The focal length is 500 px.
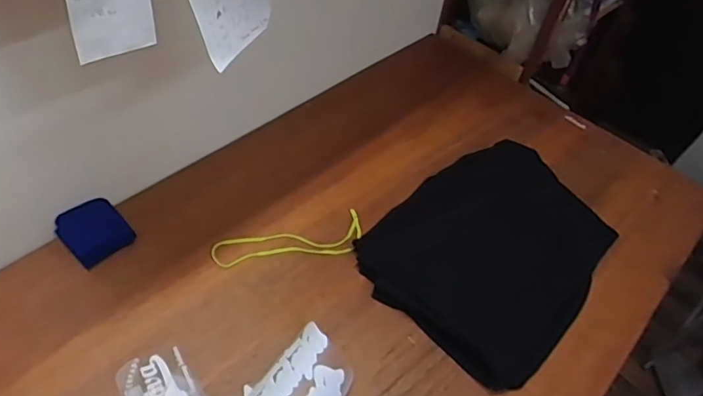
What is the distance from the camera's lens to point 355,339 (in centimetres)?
90.1

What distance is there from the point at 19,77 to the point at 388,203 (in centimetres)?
73.7

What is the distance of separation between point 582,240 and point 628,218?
0.638ft

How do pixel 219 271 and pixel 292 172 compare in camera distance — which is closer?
pixel 219 271

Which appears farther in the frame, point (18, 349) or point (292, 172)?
point (292, 172)

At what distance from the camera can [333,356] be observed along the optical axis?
0.875m

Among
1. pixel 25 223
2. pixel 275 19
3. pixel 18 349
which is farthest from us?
pixel 275 19

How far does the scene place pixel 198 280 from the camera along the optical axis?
3.093 ft

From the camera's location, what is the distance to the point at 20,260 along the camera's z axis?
92.1cm

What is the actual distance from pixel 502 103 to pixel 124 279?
3.408 feet

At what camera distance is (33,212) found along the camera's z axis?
0.920 m

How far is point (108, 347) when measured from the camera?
0.847 metres

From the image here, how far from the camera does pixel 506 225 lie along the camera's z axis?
1093 mm

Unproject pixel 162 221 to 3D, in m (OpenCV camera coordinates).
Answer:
(-0.381, 0.048, 1.002)

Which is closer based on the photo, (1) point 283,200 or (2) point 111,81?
(2) point 111,81

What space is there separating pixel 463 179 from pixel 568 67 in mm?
536

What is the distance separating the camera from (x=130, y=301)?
2.965ft

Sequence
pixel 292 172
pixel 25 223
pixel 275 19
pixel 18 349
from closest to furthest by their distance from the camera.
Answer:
pixel 18 349, pixel 25 223, pixel 292 172, pixel 275 19

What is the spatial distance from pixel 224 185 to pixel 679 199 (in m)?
1.060

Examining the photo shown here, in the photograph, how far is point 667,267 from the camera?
1151 mm

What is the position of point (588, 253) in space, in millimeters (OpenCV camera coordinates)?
(496, 116, 1086)

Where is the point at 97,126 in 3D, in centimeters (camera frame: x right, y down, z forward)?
(-48.7, -13.8, 94.5)

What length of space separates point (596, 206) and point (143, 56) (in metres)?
1.054
